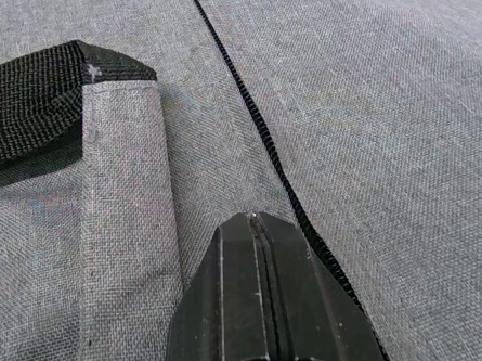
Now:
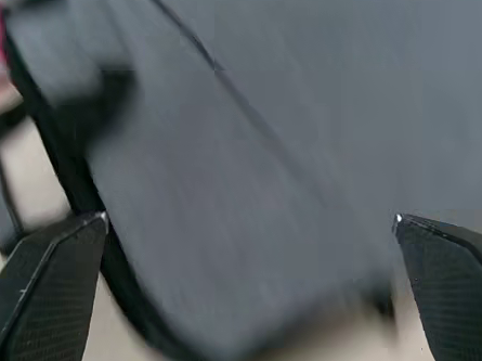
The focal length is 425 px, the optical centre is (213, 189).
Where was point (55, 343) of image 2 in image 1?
on the gripper
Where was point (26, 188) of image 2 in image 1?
out of view
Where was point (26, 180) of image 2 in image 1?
out of view
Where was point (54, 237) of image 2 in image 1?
on the gripper
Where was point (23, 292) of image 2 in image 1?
on the gripper
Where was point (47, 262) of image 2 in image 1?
on the gripper
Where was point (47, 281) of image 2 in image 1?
on the gripper
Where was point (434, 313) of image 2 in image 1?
on the gripper
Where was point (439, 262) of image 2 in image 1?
on the gripper
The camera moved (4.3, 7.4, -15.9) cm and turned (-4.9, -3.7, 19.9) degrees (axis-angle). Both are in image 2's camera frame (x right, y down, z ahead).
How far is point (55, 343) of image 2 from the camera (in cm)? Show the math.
Same point in image 1: it moves with the camera, so can't triangulate
Depth ≈ 7.1 cm
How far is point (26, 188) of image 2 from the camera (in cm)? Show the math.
Same point in image 1: out of view, so can't triangulate
Depth ≈ 24.4 cm
